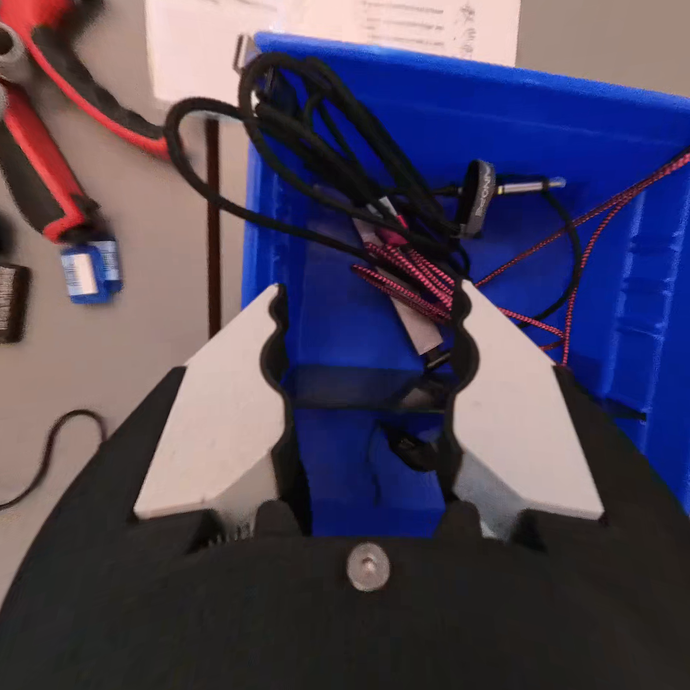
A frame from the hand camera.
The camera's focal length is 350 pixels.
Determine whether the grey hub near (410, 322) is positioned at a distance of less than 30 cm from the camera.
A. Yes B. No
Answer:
A
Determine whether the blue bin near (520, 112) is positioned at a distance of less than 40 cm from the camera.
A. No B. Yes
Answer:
B
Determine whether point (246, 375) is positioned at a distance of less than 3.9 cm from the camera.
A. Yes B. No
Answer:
B
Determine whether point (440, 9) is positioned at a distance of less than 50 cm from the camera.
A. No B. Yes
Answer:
B
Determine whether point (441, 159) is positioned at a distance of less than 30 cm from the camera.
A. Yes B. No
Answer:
A
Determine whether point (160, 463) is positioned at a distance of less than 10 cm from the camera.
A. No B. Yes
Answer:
B
